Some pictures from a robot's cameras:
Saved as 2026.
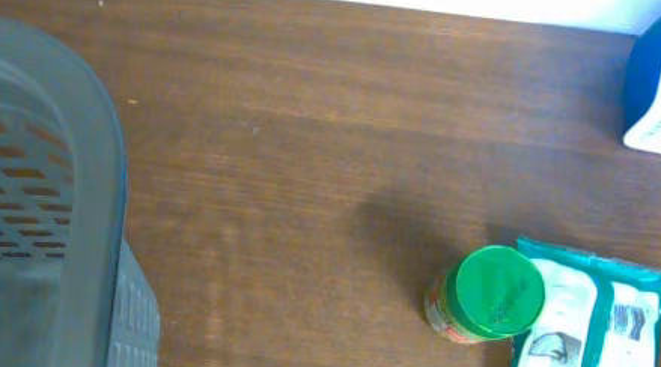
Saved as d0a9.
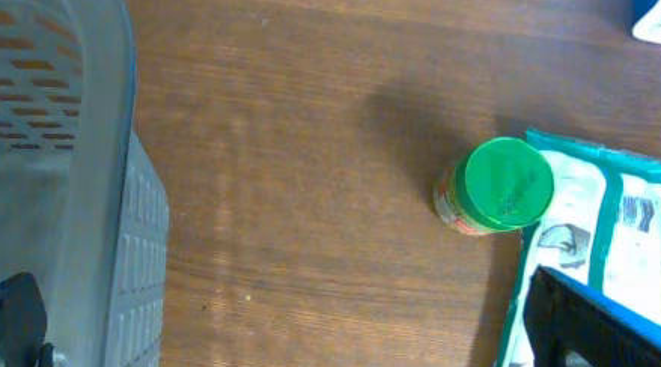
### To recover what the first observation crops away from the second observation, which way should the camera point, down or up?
Down

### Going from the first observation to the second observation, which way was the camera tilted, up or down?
Down

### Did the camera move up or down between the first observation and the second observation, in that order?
Down

